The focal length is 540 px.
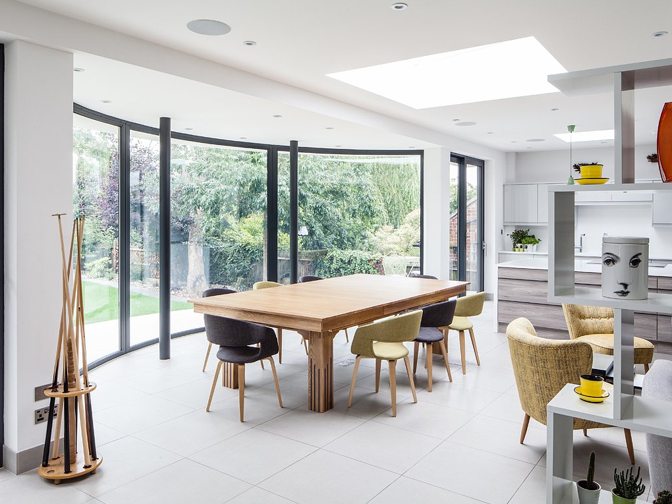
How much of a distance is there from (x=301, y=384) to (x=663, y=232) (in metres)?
7.01

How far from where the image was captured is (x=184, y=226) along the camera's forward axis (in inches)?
257

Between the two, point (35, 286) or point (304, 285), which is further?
point (304, 285)

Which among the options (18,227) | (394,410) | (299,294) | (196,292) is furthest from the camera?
(196,292)

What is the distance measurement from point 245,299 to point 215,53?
2.02 metres

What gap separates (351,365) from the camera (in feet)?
17.7

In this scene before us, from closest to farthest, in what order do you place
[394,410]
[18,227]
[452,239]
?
[18,227] → [394,410] → [452,239]

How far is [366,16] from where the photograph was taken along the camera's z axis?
11.0ft

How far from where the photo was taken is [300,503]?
274cm

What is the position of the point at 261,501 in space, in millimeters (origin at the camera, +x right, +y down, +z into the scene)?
(-382, 1271, 2760)

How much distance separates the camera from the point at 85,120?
504 cm

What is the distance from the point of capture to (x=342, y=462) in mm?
3222

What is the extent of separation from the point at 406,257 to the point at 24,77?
654 cm

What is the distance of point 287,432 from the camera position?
3.68 metres

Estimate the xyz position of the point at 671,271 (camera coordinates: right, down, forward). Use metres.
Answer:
(3.63, 0.21, 5.85)

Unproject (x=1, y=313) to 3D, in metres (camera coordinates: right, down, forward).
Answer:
(-1.97, 0.36, 3.19)

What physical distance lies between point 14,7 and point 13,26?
11 cm

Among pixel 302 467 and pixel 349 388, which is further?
pixel 349 388

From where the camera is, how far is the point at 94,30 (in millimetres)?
3519

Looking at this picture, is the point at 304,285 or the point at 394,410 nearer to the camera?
the point at 394,410

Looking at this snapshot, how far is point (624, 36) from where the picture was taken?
3.70m

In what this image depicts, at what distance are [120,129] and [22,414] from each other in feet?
11.0

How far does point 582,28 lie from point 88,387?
3811 mm
